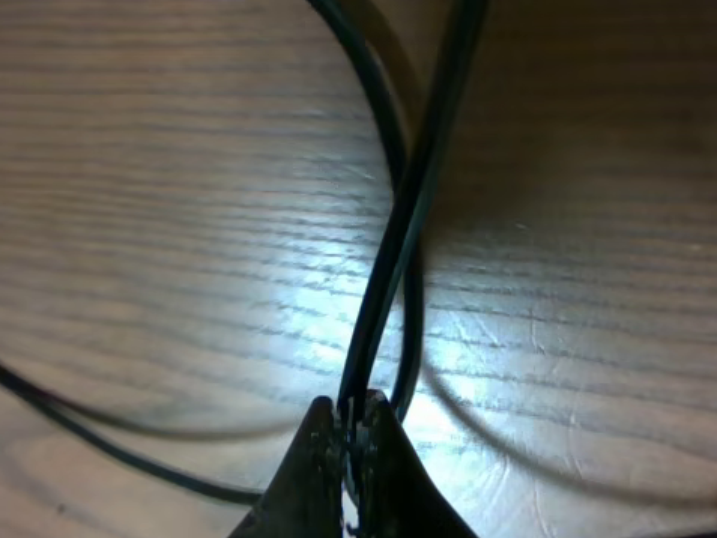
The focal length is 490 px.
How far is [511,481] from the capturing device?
13.4 centimetres

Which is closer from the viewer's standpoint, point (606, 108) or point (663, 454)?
point (606, 108)

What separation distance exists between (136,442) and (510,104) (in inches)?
5.97

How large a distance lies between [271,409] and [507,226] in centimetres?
8.4

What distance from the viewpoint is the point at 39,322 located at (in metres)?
0.151

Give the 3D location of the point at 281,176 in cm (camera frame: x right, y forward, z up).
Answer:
(-1.9, 11.9, 2.3)

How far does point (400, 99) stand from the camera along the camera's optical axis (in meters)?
0.108

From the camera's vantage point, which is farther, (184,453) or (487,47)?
(184,453)

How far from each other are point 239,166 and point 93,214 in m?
0.048

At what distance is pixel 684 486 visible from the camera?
124mm

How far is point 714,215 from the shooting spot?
0.103m

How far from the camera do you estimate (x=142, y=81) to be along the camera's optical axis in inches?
4.64

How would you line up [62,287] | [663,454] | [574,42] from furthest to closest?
1. [62,287]
2. [663,454]
3. [574,42]

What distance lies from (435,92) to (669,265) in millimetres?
63

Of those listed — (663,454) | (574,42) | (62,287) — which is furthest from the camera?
(62,287)

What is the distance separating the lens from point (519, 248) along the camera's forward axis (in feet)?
0.371

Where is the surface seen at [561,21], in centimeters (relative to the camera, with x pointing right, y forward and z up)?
(4.0, 9.7, 4.9)

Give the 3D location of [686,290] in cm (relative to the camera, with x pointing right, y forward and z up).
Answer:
(7.1, 10.9, -0.5)

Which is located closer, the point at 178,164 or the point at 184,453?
the point at 178,164

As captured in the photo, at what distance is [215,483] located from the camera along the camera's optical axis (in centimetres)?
15.8

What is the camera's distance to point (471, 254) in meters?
0.116

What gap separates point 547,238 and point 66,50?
0.413 feet

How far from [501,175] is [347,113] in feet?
0.121
